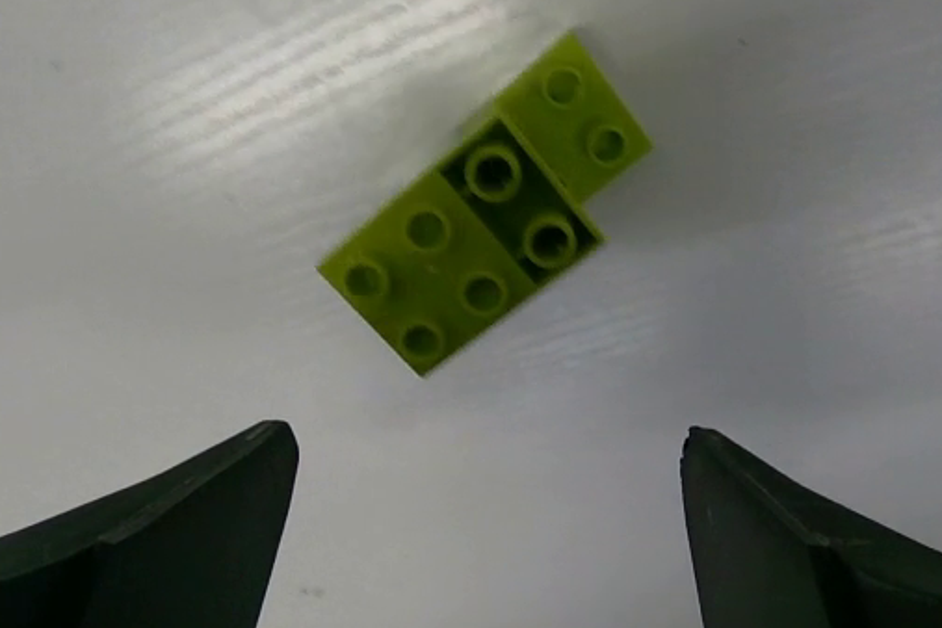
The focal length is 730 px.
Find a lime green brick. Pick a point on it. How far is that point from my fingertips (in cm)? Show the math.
Where the fingertips would meet: at (477, 443), depth ≈ 14.9 cm
Lime green brick: at (558, 104), depth ≈ 15.6 cm
Forward = object depth − fingertip depth = 15.6 − 14.9 = 0.7 cm
Right of the fingertips ≈ 1.7 cm
Down from the fingertips ≈ -7.2 cm
Straight-line distance = √(forward² + right² + down²) = √(0.7² + 1.7² + (-7.2)²) = 7.4 cm
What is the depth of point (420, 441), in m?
0.225
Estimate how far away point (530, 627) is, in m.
0.258
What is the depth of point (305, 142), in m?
0.186
